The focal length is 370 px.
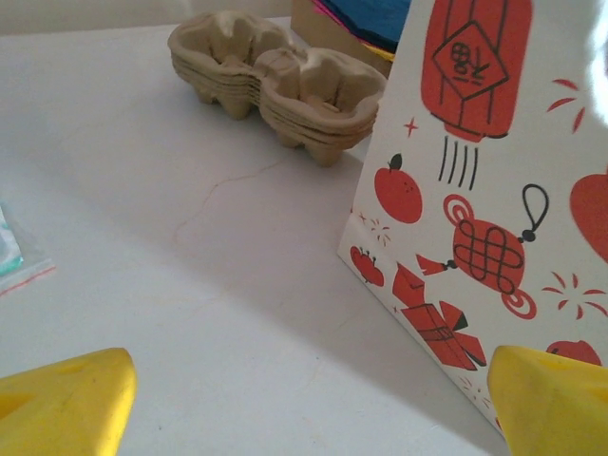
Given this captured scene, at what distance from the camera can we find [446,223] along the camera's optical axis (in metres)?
0.186

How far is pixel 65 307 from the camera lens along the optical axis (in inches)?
10.18

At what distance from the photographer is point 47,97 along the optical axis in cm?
38.4

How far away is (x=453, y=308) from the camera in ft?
0.685

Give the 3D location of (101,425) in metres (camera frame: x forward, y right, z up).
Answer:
(0.081, -0.044, -0.043)

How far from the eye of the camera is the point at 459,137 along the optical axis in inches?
6.23

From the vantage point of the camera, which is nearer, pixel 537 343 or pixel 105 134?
pixel 537 343

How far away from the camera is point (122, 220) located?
305mm

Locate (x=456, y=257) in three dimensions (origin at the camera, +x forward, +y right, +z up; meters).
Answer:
(0.190, 0.078, -0.016)

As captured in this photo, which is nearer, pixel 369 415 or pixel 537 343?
pixel 537 343

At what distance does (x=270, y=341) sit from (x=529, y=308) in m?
0.163

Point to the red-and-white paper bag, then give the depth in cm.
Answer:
(494, 190), 15.5 cm

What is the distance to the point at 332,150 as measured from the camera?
13.08 inches

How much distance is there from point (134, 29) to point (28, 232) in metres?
0.321

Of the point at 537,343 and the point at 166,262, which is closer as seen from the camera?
the point at 537,343

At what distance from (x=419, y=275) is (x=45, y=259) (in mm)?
269

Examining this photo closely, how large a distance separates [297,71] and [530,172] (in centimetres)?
26.3

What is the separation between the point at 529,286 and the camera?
16.1 cm
